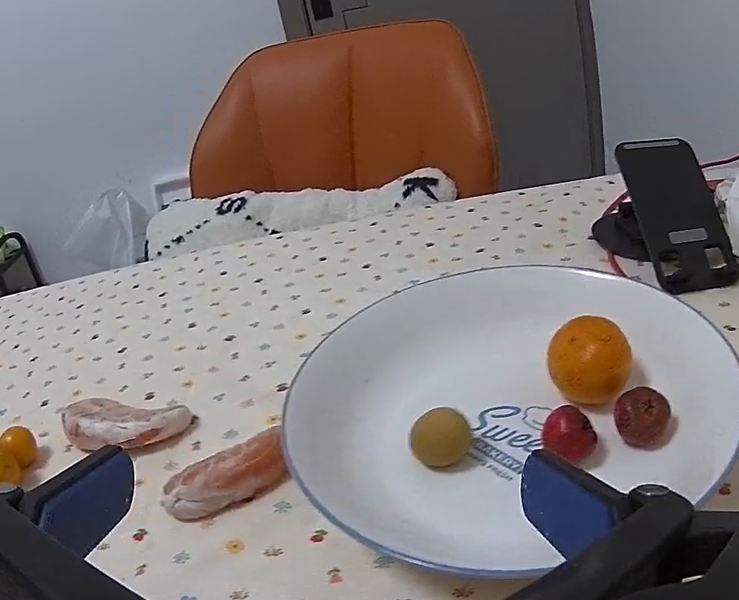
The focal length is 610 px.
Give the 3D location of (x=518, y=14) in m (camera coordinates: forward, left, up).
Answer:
(1.596, -0.442, 0.828)

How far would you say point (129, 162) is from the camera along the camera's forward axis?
1743 mm

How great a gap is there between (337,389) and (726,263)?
27.9 centimetres

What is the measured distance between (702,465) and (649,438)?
0.04 m

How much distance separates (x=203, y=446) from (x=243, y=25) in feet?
5.09

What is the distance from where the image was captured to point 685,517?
0.08 meters

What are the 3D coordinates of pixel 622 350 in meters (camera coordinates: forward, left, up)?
(0.265, -0.118, -0.023)

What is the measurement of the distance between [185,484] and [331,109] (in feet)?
2.35

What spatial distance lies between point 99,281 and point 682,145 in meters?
0.54

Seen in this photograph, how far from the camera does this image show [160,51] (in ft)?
5.23

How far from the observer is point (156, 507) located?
0.28m

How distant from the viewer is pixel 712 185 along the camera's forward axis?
0.42 metres

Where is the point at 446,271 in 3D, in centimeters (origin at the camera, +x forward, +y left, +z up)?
(44.3, -5.6, 2.1)

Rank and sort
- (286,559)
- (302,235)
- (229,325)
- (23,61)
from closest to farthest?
(286,559) < (229,325) < (302,235) < (23,61)

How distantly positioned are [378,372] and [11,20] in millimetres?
1834

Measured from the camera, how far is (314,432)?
0.874 ft

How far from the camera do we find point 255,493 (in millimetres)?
274

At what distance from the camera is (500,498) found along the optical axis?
0.24 metres

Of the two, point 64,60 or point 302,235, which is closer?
point 302,235

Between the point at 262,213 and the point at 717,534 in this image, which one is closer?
the point at 717,534

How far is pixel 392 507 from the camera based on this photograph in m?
0.25

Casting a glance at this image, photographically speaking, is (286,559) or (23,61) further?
(23,61)

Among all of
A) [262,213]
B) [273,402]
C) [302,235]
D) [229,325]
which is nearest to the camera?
[273,402]
